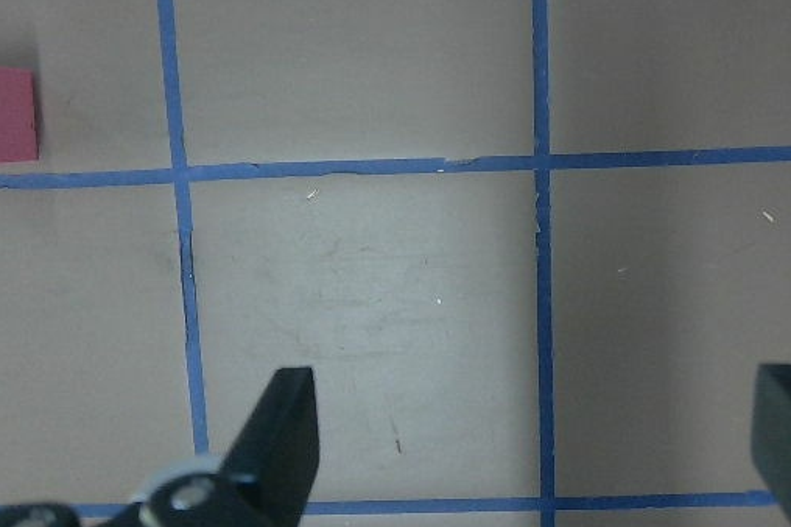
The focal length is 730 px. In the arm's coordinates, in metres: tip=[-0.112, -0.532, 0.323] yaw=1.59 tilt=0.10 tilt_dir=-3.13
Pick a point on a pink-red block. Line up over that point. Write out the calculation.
Pink-red block: at (3, 116)
Going straight down, the gripper lands at: (510, 211)
Gap right in the image ≈ -0.317 m
Gap up in the image ≈ 0.066 m
Image right, in the arm's axes = (cos(yaw), sin(yaw)) = (cos(1.59), sin(1.59)) = (-0.019, 1.000)
Image up, in the arm's axes = (-sin(yaw), cos(yaw)) = (-1.000, -0.019)
Move = gap right · image right + gap up · image up = -0.317 · (-0.019, 1.000) + 0.066 · (-1.000, -0.019) = (-0.060, -0.318) m
New position = tip + move = (-0.112, -0.532) + (-0.060, -0.318) = (-0.172, -0.850) m
Length of the move = √((-0.060)² + (-0.318)²) = 0.324 m
Lined up to begin with (within 0.02 m)? 0.324 ≥ 0.02, so no
